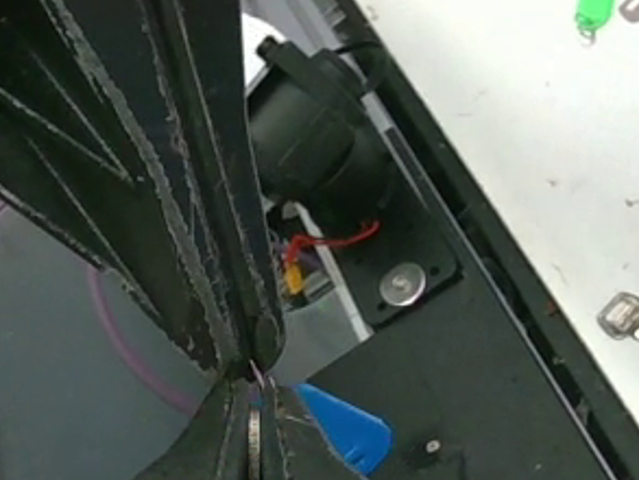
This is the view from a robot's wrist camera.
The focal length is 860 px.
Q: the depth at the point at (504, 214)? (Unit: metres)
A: 0.541 metres
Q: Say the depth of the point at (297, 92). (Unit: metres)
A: 0.482 metres
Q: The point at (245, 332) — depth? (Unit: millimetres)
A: 146 millimetres
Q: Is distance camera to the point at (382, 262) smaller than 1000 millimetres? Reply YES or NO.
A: YES
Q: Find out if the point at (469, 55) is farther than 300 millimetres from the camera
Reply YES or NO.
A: YES
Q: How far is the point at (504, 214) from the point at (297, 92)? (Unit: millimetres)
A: 155 millimetres
